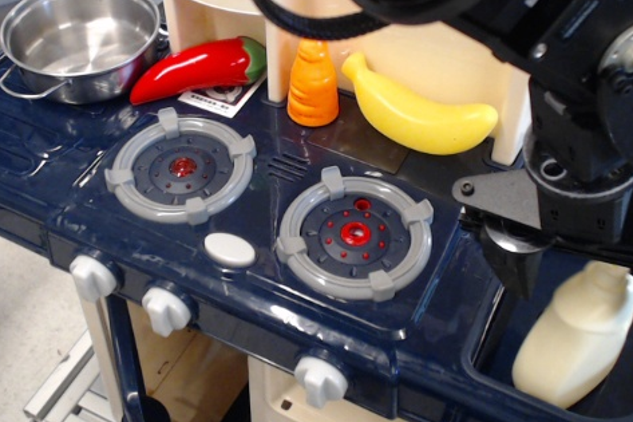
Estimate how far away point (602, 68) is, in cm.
21.1
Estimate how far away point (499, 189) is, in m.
0.321
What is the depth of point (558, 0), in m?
0.191
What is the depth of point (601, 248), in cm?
31.5
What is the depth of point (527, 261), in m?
0.362
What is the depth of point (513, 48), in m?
0.190
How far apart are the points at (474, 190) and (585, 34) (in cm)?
13.3
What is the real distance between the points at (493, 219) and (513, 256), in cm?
1.8
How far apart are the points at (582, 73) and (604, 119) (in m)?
0.020
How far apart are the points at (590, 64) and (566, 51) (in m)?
0.012
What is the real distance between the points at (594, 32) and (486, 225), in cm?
14.2
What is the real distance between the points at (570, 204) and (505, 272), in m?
0.069
